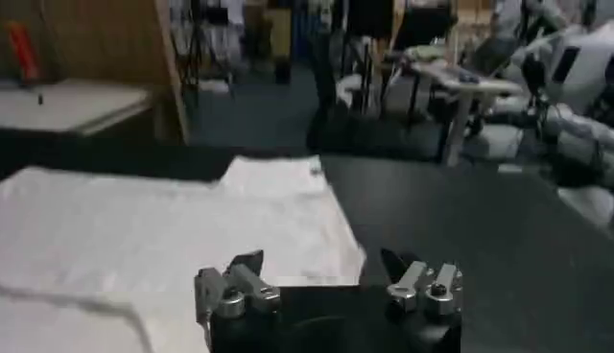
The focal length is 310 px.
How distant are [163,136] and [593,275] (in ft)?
4.78

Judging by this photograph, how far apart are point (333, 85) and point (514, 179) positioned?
4.124ft

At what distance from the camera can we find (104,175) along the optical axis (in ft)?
1.97

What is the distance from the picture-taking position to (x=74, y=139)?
74.9cm

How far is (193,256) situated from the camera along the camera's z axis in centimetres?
39.8

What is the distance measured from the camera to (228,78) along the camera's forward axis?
513.6 cm

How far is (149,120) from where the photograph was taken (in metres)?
1.31

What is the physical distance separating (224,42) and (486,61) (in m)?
6.25

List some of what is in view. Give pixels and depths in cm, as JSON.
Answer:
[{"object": "shirt", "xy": [162, 230], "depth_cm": 44.5}]

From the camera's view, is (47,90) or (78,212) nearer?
(78,212)

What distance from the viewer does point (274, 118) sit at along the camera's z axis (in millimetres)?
3751

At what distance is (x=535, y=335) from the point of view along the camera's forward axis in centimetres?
32.1

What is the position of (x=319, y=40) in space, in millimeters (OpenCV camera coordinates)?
(59, -775, 1728)

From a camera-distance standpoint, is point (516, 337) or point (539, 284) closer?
point (516, 337)

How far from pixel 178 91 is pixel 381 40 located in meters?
1.56

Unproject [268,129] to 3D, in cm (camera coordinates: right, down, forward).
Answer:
(-44.6, -55.0, 339.7)

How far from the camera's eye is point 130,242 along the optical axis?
42.1 centimetres

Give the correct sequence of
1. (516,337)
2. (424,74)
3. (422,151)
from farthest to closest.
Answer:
(422,151)
(424,74)
(516,337)
